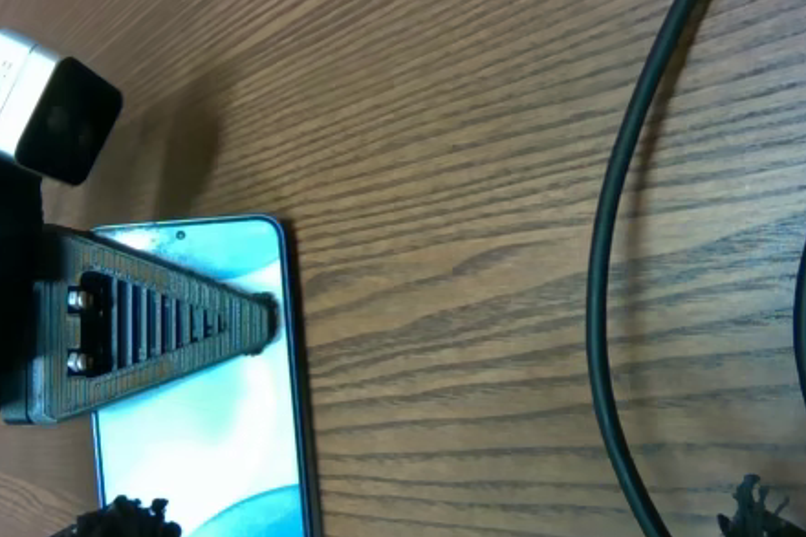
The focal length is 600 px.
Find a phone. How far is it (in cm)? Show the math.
Pixel: (202, 444)
Endpoints: (96, 442), (306, 420)
Size in pixels = √((306 − 96)² + (442 − 420)²) = 211 px
True size ≈ 7.7 cm
Distance from the camera = focal length × true size ÷ size in pixels = 600 × 7.7 ÷ 211 = 21.9 cm
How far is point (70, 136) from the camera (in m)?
0.215
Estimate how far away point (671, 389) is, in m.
0.144
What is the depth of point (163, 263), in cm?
21.0
